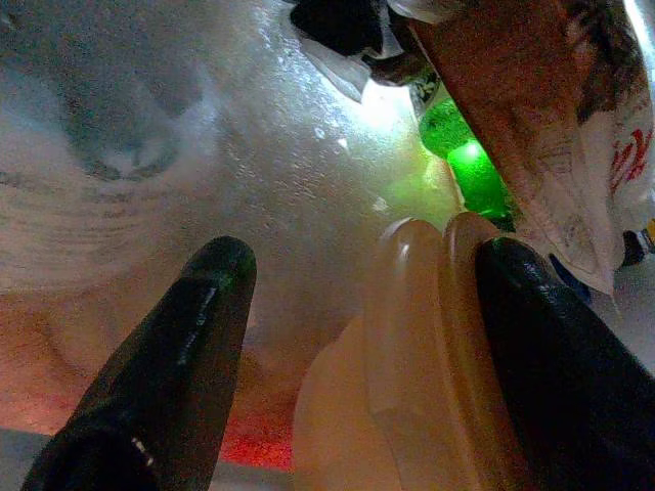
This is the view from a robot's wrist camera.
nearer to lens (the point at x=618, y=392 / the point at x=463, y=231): the point at x=618, y=392
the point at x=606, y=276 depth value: 25.8 cm
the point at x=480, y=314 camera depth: 8.9 cm
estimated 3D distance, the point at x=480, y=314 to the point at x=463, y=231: 2.1 cm
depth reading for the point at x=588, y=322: 6.7 cm
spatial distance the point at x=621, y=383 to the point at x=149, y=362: 6.7 cm
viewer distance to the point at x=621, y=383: 5.8 cm
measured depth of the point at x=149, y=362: 6.1 cm
